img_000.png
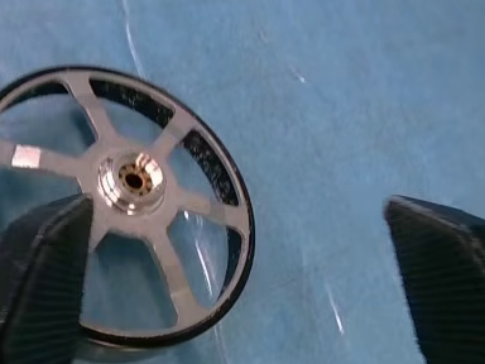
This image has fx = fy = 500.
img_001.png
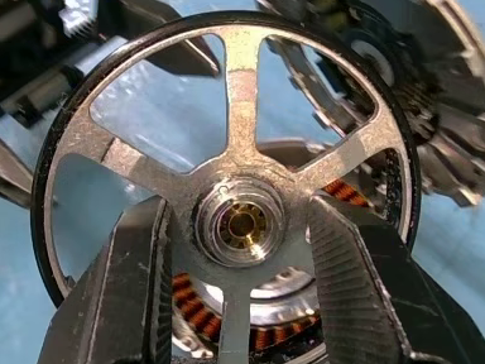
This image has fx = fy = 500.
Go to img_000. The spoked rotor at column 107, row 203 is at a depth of 13 centimetres.
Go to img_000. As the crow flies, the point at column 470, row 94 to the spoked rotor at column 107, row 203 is 20 centimetres.
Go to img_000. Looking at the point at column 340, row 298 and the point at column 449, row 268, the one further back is the point at column 340, row 298.
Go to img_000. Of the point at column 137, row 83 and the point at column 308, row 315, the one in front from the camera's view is the point at column 137, row 83.
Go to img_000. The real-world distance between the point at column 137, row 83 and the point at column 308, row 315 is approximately 10 centimetres.
